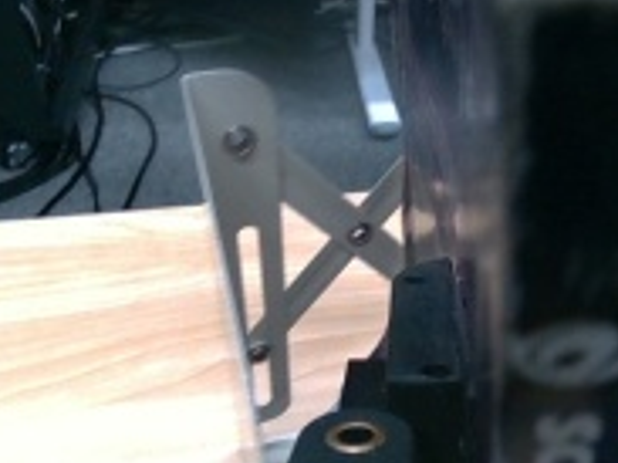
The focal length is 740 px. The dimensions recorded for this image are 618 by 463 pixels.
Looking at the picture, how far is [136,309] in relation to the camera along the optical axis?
37.1cm

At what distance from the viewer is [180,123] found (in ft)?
5.444

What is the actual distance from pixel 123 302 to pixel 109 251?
0.038 m

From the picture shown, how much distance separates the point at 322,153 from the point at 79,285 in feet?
3.950

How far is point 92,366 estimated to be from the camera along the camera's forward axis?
34.4cm

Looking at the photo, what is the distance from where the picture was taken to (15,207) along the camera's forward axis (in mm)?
1454

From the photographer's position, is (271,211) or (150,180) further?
(150,180)

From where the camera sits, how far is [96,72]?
5.894ft

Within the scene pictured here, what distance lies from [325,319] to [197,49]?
5.391 ft

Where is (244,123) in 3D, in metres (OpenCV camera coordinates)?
(-0.017, -0.030, 0.212)

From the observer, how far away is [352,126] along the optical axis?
164.0 centimetres

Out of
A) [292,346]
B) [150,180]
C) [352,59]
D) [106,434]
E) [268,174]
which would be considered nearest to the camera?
[268,174]

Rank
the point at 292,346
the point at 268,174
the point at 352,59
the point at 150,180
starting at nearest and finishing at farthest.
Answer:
the point at 268,174 < the point at 292,346 < the point at 150,180 < the point at 352,59

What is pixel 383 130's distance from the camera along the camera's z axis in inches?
62.35

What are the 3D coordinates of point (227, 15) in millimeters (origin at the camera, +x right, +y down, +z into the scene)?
(-181, -504, 1796)

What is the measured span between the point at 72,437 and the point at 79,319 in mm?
67

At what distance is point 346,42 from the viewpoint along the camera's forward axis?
1918 mm

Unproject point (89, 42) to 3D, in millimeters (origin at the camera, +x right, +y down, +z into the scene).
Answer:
(-478, -417, 1740)

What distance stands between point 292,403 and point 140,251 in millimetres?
129

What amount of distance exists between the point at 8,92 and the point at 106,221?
113.9 centimetres

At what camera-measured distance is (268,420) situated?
30.4cm

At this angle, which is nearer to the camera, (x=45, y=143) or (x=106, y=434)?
(x=106, y=434)
